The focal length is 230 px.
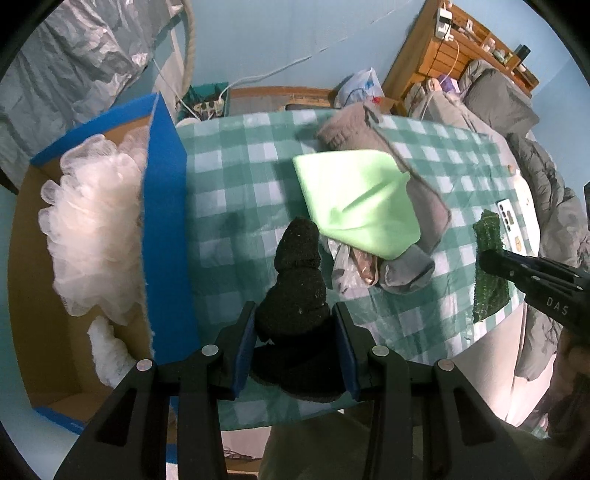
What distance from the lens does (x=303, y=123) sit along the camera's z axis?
0.925 ft

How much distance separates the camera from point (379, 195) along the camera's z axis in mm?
209

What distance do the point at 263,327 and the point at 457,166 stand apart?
415 millimetres

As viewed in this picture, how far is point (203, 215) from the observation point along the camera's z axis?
0.24 meters

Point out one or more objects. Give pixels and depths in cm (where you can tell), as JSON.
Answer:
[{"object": "blue-edged cardboard box", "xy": [162, 222], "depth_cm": 15.7}, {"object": "wooden shelf", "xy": [461, 48]}, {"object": "black sock", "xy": [295, 281], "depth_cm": 10.4}, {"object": "clear plastic bag", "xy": [343, 262]}, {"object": "grey-brown cushion", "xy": [424, 185], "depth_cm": 25.3}, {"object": "light green cloth", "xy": [354, 199], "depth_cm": 21.3}]

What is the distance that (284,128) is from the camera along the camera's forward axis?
0.28 meters

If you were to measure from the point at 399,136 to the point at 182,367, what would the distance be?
0.39 m

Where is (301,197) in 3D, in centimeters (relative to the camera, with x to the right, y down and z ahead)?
(1.0, -5.8, 25.6)

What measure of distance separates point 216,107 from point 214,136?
39.11 inches

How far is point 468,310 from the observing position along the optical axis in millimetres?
250

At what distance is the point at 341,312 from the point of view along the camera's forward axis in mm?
104

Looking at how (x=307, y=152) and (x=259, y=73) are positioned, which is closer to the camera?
(x=307, y=152)

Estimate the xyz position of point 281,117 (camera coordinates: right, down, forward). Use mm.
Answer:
(-17, -182, 279)

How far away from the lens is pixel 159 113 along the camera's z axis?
5.86 inches

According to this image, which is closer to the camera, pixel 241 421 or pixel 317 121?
pixel 241 421

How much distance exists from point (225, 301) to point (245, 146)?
0.621ft

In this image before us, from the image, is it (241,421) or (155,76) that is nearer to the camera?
(241,421)

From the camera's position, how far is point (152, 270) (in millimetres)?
125
